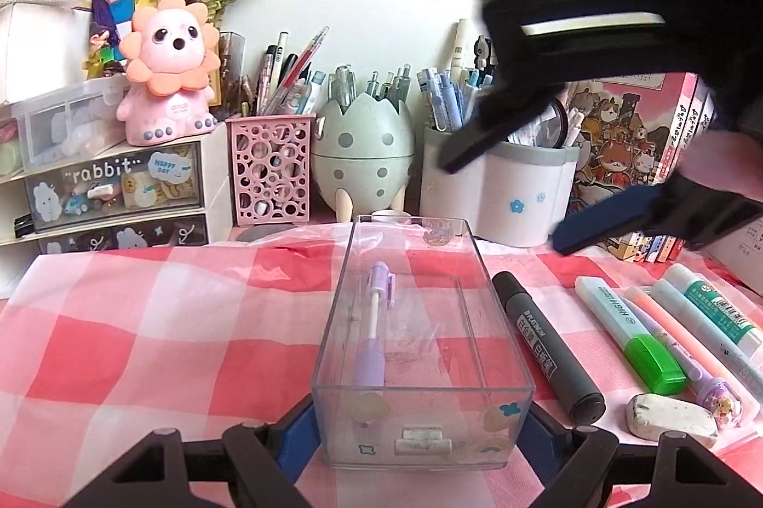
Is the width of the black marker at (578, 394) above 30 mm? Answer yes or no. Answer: No
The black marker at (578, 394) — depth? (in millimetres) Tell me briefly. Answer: The camera is 171 mm from the black marker at (578, 394).
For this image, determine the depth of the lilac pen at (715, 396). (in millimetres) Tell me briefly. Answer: I'd estimate 174 mm.
